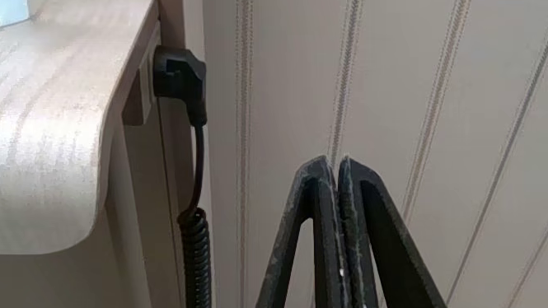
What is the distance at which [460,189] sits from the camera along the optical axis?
0.688m

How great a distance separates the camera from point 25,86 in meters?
0.266

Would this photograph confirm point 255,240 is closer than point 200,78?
No

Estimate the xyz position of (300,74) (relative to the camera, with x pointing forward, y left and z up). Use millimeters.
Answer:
(588, -31, 86)

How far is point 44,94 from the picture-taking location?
0.260 m

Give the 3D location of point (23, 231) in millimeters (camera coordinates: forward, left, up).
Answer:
(262, 122, -38)

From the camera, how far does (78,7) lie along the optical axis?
0.355 meters

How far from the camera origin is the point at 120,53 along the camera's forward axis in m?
0.300

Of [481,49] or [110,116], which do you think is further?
[481,49]

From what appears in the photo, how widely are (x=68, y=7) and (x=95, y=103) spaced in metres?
0.132

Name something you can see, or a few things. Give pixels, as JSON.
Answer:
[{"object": "coiled black cable", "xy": [195, 255]}]

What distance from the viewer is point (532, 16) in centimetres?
54.3

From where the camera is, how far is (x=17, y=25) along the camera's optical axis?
330 millimetres

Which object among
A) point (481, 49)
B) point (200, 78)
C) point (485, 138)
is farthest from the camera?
point (485, 138)

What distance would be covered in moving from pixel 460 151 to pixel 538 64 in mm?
132

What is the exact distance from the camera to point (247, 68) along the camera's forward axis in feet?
1.913

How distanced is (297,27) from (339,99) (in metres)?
0.099

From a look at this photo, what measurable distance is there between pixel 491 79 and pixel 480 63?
2.6cm
